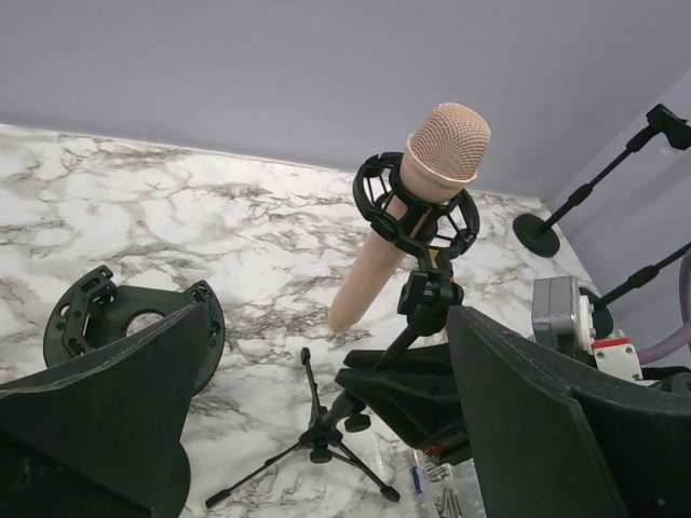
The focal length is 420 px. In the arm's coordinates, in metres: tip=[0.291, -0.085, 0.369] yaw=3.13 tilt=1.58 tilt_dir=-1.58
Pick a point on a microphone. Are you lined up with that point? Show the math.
Microphone: pixel (445, 151)
Where the gripper would land, going straight down: (202, 507)
Error right in the image ≈ 0.069 m
Error up in the image ≈ 0.134 m
Image right, in the arm's axes = (cos(yaw), sin(yaw)) = (cos(3.13), sin(3.13)) = (-1.000, 0.012)
Image up, in the arm's axes = (-sin(yaw), cos(yaw)) = (-0.012, -1.000)
Move = error right · image right + error up · image up = 0.069 · (-1.000, 0.012) + 0.134 · (-0.012, -1.000) = (-0.071, -0.133) m
Goal = tip + move = (0.291, -0.085) + (-0.071, -0.133) = (0.220, -0.218) m
Distance to move = √((-0.071)² + (-0.133)²) = 0.151 m
Lined up (within 0.02 m)? 0.151 ≥ 0.02, so no
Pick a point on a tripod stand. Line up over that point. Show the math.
Tripod stand: pixel (430, 291)
Where the gripper would land, going straight down: (202, 507)
Error right in the image ≈ 0.076 m
Error up in the image ≈ 0.064 m
Image right, in the arm's axes = (cos(yaw), sin(yaw)) = (cos(3.13), sin(3.13)) = (-1.000, 0.012)
Image up, in the arm's axes = (-sin(yaw), cos(yaw)) = (-0.012, -1.000)
Move = error right · image right + error up · image up = 0.076 · (-1.000, 0.012) + 0.064 · (-0.012, -1.000) = (-0.077, -0.063) m
Goal = tip + move = (0.291, -0.085) + (-0.077, -0.063) = (0.214, -0.148) m
Distance to move = √((-0.077)² + (-0.063)²) = 0.099 m
Already lined up (within 0.02 m)? 0.099 ≥ 0.02, so no
